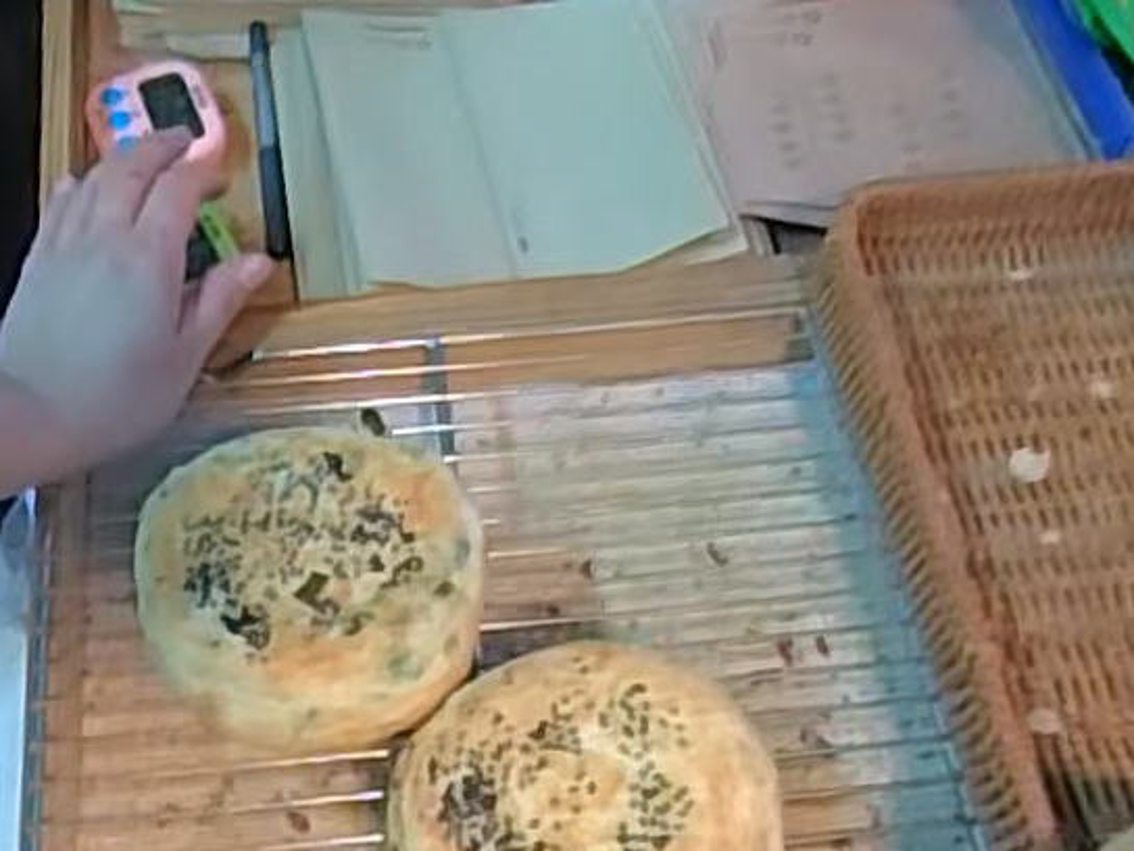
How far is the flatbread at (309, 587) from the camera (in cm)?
47.1
